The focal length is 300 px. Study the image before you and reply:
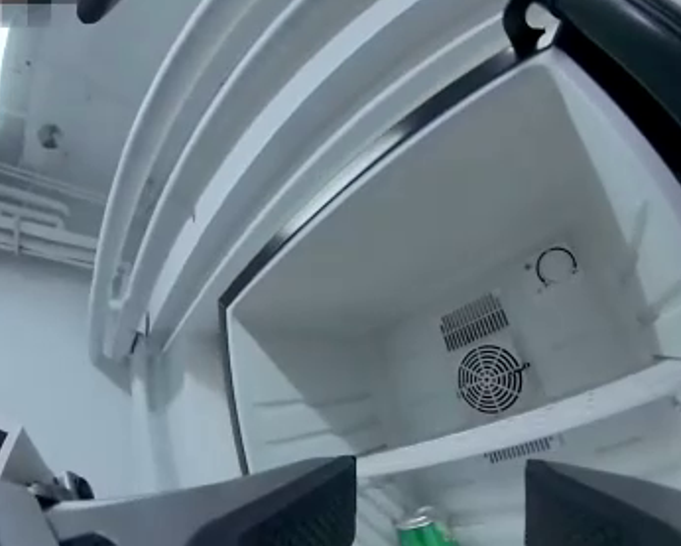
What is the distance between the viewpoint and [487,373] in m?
0.29

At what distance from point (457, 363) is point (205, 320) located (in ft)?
5.56

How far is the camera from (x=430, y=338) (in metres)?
0.37

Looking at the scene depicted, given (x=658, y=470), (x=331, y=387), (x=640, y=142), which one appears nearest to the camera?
(x=640, y=142)

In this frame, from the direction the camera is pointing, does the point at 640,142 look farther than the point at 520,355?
No

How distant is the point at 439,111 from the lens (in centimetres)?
17.3

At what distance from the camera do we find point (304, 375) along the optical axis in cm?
35.1

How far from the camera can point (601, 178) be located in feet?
0.43

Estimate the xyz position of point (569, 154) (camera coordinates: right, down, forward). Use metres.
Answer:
(0.153, -0.091, 0.163)

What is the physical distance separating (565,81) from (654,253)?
107 mm

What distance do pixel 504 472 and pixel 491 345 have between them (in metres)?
0.15

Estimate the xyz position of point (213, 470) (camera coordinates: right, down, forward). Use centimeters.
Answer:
(-74.2, 99.9, 141.5)

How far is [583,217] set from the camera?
0.788ft

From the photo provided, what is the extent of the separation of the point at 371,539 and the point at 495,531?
15.0cm

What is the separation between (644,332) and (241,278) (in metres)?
0.40

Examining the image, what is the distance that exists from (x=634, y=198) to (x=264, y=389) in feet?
1.15

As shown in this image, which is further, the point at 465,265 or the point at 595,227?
the point at 465,265

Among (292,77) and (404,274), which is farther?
(292,77)

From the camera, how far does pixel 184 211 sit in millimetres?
1224

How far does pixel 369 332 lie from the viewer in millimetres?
445

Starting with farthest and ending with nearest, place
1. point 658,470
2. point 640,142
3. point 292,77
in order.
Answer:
1. point 292,77
2. point 658,470
3. point 640,142

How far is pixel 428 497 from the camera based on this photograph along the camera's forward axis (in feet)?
1.01

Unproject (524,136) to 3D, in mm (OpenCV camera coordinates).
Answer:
(115, -96, 166)
